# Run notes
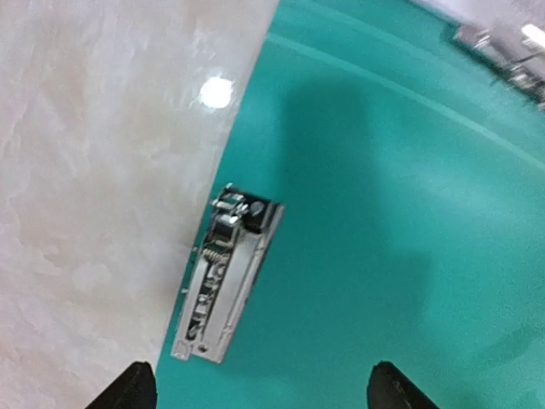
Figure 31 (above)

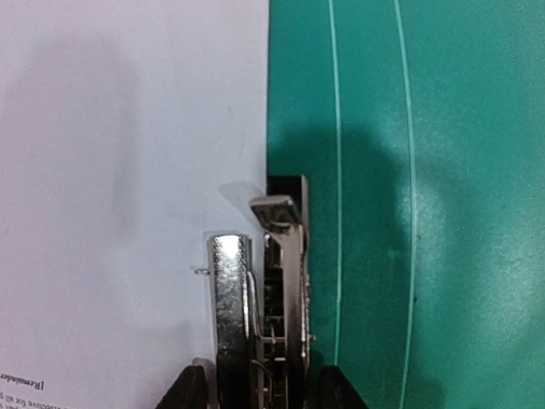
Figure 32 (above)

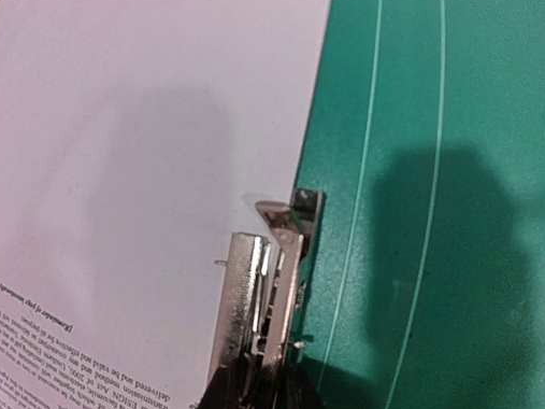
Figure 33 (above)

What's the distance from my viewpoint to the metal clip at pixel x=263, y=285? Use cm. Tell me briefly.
That's 9.0 centimeters.

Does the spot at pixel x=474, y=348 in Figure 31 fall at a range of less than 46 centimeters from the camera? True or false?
True

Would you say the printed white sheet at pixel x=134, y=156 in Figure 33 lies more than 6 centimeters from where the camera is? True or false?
True

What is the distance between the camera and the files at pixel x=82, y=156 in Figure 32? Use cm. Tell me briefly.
That's 9.8 centimeters.

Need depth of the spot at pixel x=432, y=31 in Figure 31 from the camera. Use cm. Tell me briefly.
The depth is 14.8 centimeters.

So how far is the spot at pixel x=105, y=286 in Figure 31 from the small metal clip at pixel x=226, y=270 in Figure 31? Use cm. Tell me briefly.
I get 6.8 centimeters.

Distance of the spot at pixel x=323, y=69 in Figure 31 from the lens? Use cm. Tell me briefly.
Close to 15.3 centimeters.

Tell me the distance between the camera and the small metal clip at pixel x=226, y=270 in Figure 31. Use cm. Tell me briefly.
I'd estimate 17.7 centimeters.

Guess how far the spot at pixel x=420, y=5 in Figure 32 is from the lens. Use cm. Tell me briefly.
Roughly 10.0 centimeters from the viewpoint.

